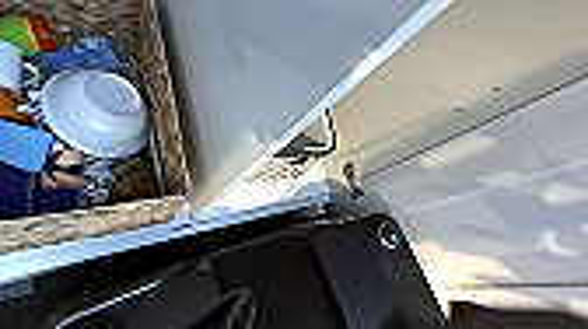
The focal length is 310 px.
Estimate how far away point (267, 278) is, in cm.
56.6
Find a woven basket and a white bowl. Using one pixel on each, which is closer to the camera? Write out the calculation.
Woven basket: at (120, 19), depth: about 63.2 cm
White bowl: at (89, 99), depth: about 54.0 cm
Compare the depths: 54.0 < 63.2
Answer: white bowl
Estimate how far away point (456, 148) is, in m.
0.579
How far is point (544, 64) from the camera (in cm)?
44.5
